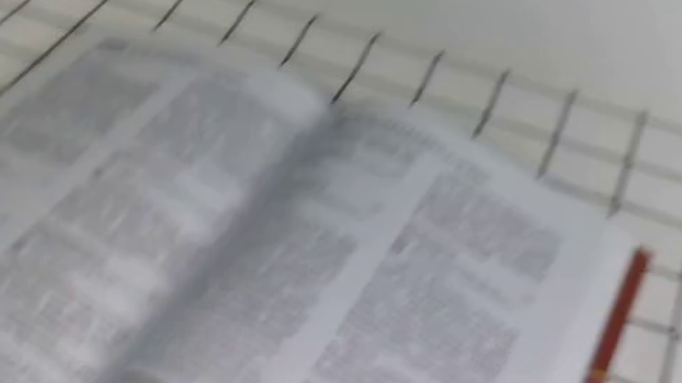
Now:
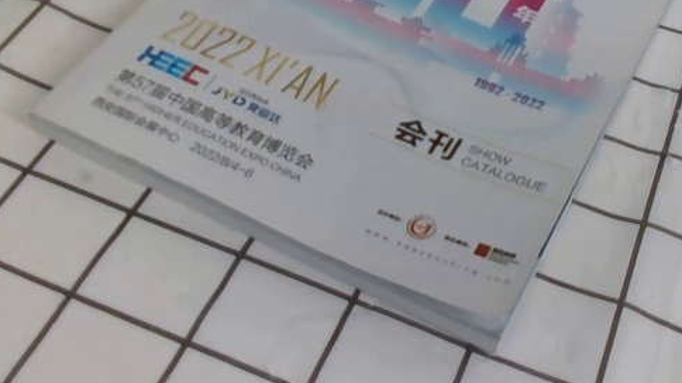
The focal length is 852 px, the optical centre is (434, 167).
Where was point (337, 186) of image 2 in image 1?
out of view
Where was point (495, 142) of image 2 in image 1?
out of view
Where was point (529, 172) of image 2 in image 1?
out of view
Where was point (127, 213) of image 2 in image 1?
out of view
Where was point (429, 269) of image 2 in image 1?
out of view
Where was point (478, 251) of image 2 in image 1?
out of view
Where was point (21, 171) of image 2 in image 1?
out of view
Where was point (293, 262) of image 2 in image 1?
out of view
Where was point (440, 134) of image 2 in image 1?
out of view
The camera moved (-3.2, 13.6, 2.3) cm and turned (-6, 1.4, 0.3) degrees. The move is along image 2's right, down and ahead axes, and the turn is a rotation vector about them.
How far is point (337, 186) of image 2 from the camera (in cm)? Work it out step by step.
In image 1: out of view, so can't triangulate
Depth by eye: about 35.4 cm
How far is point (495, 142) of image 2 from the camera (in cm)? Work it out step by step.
In image 1: out of view, so can't triangulate
Depth by eye: about 37.3 cm
